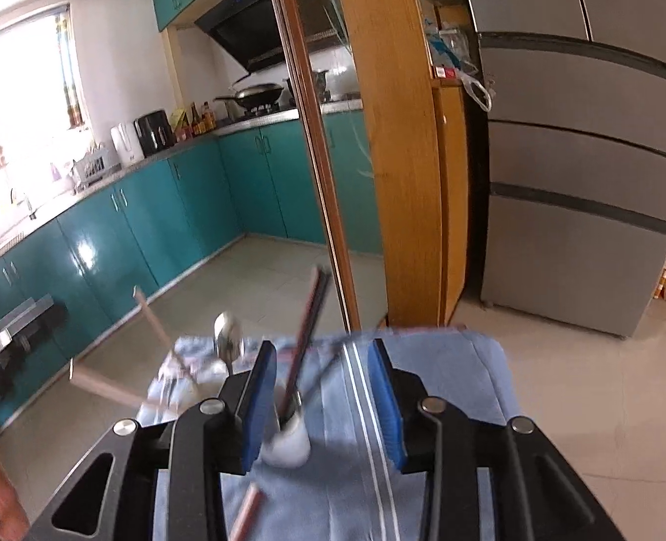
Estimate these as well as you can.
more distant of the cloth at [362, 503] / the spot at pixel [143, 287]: The spot at pixel [143, 287]
